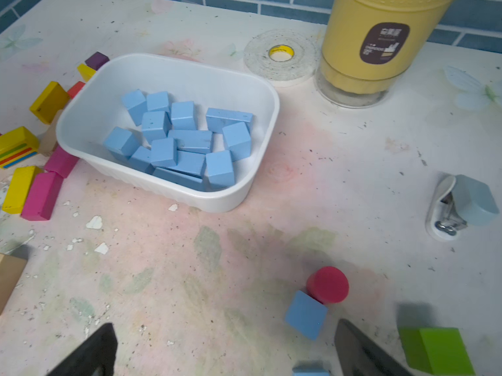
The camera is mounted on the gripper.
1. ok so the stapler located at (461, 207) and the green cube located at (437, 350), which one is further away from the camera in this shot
the stapler
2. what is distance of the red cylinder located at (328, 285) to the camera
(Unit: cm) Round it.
20cm
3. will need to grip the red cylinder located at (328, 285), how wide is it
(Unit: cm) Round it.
3cm
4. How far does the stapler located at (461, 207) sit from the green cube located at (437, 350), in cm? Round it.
12cm
